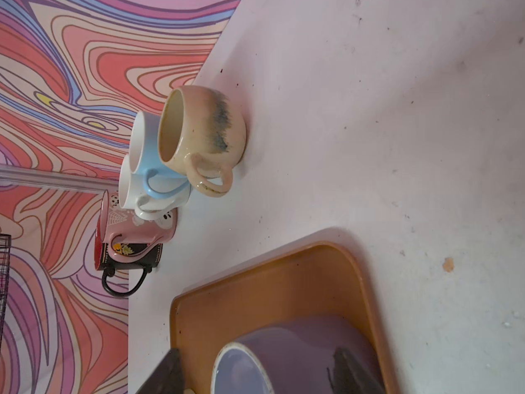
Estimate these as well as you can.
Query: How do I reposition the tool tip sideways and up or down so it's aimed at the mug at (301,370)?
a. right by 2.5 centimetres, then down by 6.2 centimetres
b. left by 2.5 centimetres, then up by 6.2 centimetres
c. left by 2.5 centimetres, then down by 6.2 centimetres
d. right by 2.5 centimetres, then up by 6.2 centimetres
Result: a.
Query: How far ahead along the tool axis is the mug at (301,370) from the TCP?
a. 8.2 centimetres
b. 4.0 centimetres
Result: b.
